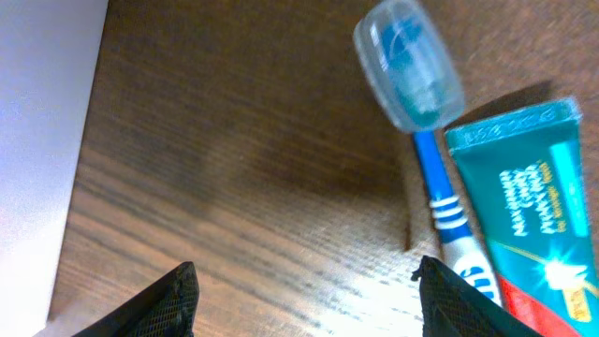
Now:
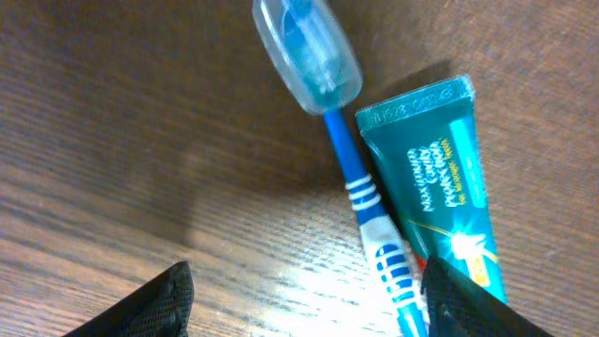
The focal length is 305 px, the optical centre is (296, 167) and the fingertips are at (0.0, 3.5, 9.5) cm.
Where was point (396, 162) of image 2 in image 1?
[486, 183]
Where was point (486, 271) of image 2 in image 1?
[586, 306]
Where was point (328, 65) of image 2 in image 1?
[432, 86]
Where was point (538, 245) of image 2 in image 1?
out of view
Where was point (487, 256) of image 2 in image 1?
[588, 289]
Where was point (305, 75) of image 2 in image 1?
[406, 95]
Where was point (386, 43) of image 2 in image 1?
[482, 63]
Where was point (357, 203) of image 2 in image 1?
[441, 222]
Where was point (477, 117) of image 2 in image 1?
[582, 141]
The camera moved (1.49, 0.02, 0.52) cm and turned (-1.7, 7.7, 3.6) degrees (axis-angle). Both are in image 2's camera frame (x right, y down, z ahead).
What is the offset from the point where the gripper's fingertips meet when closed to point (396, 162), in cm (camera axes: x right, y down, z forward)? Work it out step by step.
Same point in image 1: (486, 183)
Lens distortion: small
Corrected for the turn = (486, 183) rotated by (1.7, -7.7, -3.6) degrees = (433, 163)
Parallax in x = 433 − 396 = 37 px
Pixels from centre = 433 − 296 = 137 px
Depth = (focal length × move right − pixels from centre × move ahead) / parallax = (305 × 1.49 − 137 × 0.52) / 37 = (454.45 − 71.24) / 37 = 383.21 / 37 = 10.4 cm
Right of the camera = (x − centre x) × depth / focal length = (396 − 296) × 10.4 / 305 = 3.4 cm
Down from the camera = (y − centre y) × depth / focal length = (162 − 167) × 10.4 / 305 = -0.2 cm
From the fingertips = (right, down, depth) − fingertips = (3.4, -0.2, 10.4) − (0.0, 3.5, 9.5) = (3.4, -3.7, 0.9) cm
Between the fingers? no
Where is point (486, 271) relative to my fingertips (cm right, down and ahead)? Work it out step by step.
Same point in image 1: (586, 306)
Lens distortion: small
Corrected for the turn = (586, 306) rotated by (1.7, -7.7, -3.6) degrees = (520, 266)
Parallax in x = 520 − 486 = 34 px
Pixels from centre = 520 − 296 = 224 px
Depth = (focal length × move right − pixels from centre × move ahead) / parallax = (305 × 1.49 − 224 × 0.52) / 34 = (454.45 − 116.48) / 34 = 337.97 / 34 = 9.9 cm
Right of the camera ≈ 6.3 cm
Down from the camera ≈ 3.5 cm
From the fingertips = (right, down, depth) − fingertips = (6.3, 3.5, 9.9) − (0.0, 3.5, 9.5) = (6.3, 0.0, 0.4) cm
Between the fingers? no
